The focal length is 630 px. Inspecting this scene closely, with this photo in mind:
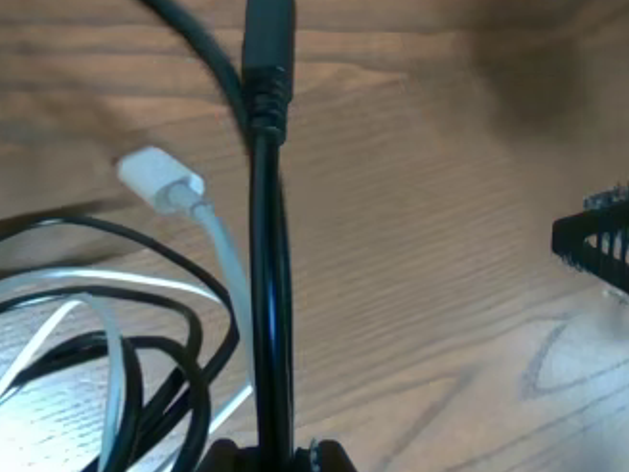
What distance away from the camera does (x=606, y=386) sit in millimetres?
469

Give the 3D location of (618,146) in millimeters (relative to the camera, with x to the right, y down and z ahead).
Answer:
(211, -62, 447)

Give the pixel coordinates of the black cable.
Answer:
[267, 238]

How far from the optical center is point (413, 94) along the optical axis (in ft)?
1.130

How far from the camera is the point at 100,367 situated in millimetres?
265

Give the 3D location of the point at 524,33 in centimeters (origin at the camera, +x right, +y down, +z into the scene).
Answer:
(12.6, -12.2, 38.6)

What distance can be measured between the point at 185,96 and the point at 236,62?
1.19 inches

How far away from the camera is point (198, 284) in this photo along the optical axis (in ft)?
0.941

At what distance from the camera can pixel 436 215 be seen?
361 millimetres

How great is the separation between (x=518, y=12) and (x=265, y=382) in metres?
0.356

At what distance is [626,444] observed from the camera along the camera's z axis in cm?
49.1

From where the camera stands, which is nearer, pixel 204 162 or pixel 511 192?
pixel 204 162

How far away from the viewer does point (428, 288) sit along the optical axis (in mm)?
364

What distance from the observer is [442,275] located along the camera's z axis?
36.9cm

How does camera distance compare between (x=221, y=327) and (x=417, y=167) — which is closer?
(x=221, y=327)

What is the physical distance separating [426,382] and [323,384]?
2.92 inches

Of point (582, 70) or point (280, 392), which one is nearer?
point (280, 392)

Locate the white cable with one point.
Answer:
(165, 183)

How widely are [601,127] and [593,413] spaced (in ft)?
0.677
